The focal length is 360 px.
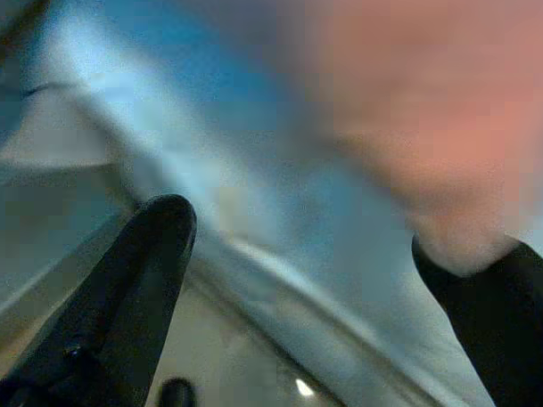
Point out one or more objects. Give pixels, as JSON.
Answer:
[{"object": "pillow", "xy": [192, 54]}]

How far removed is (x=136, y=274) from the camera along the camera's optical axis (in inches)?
2.72

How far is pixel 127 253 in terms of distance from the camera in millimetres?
72

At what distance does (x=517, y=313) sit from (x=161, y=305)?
0.07 meters

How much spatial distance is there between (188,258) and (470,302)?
0.07 m

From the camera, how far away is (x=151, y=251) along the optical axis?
0.07 m

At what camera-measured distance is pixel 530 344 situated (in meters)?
0.07

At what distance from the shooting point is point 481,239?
0.238ft

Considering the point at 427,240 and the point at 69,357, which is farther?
the point at 427,240

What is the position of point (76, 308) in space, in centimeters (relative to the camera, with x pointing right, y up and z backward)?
(-3.3, -1.8, -6.2)

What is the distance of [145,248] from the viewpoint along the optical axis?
7.5 centimetres

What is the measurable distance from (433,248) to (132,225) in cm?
6.6

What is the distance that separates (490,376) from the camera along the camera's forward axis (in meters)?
0.07

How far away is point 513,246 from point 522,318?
1.4cm

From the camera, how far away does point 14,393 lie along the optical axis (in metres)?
0.05

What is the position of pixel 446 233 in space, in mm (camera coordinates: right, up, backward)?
(36, -6, -75)
